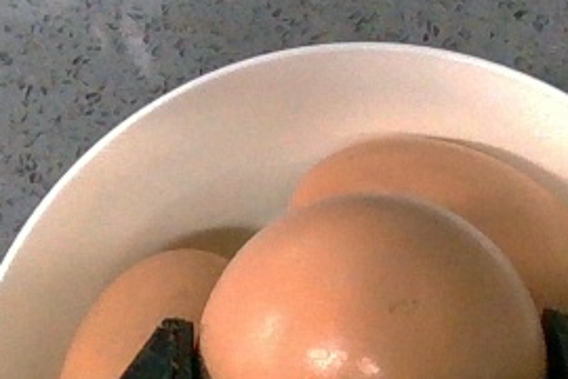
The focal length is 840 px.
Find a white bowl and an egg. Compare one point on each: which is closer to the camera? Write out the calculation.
White bowl: at (209, 158), depth ≈ 14.8 cm
Egg: at (373, 337), depth ≈ 8.3 cm
Depths: 8.3 < 14.8
Answer: egg
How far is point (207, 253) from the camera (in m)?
0.144
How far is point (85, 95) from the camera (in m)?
0.202
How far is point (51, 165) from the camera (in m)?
0.195
